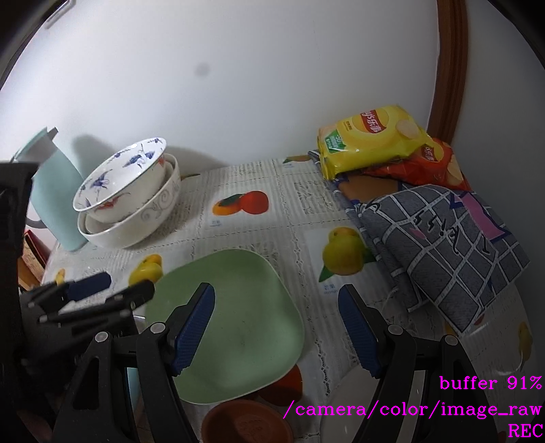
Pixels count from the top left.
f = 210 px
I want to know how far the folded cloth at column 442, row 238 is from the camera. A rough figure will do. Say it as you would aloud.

Eight inches

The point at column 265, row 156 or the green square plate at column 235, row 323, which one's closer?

The green square plate at column 235, row 323

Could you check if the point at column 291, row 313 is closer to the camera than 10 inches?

Yes

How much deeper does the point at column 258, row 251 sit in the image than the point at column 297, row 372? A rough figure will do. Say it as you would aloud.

Four inches

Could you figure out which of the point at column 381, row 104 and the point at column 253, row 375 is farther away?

The point at column 381, row 104

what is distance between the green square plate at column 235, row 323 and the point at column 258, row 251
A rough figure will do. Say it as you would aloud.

Four inches

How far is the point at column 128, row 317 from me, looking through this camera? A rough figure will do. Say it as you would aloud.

Four inches

